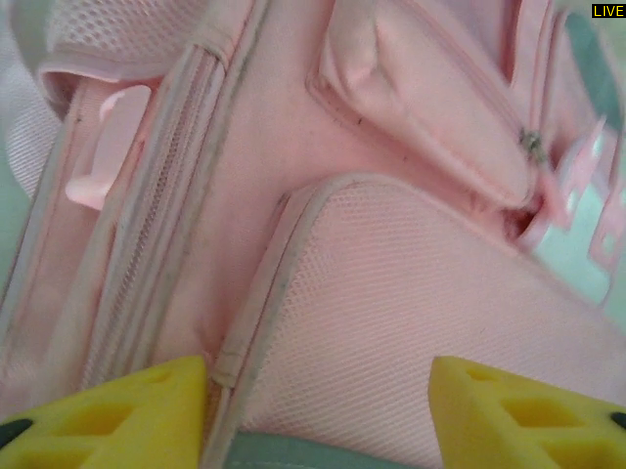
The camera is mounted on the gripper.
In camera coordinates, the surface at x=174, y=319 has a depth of 9 centimeters.
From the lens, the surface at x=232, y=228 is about 10 centimeters away.
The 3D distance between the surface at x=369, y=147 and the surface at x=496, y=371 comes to 8 centimeters.
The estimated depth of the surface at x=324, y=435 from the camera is 11 centimeters.
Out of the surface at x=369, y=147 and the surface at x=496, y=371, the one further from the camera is the surface at x=369, y=147.
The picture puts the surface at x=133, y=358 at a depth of 9 centimeters.
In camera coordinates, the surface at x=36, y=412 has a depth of 7 centimeters.
